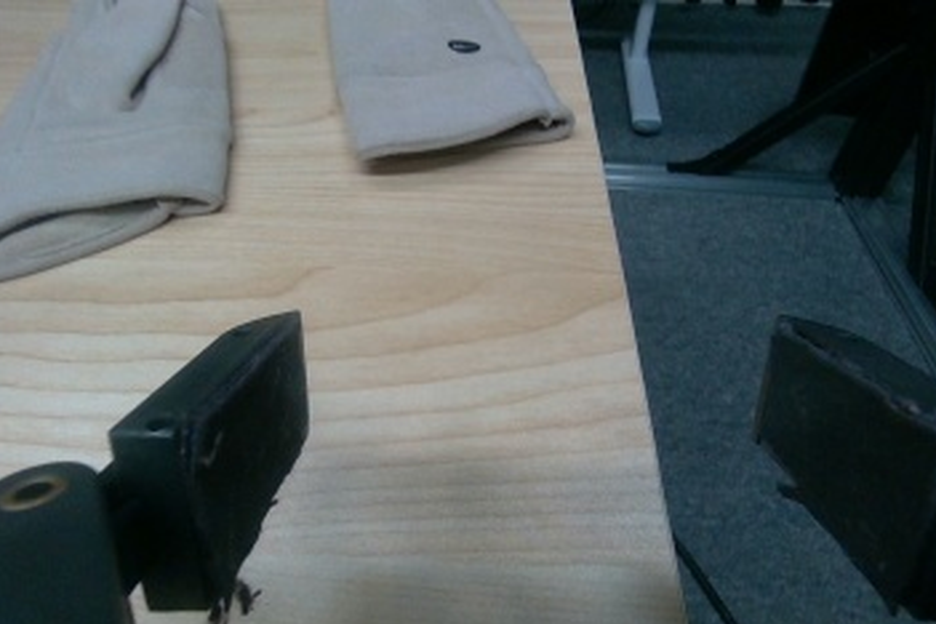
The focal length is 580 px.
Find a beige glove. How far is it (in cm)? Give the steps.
Location: (444, 86)
Edge pixels: (337, 81), (531, 61)
Size in pixels = sqrt((531 - 337)^2 + (81 - 61)^2) = 195 px
Real size ≈ 8.1 cm
Distance = focal length * real size / size in pixels = 580 * 8.1 / 195 = 24.1 cm
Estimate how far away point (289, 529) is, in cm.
12.0
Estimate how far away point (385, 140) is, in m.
0.204
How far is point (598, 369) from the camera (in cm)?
14.9
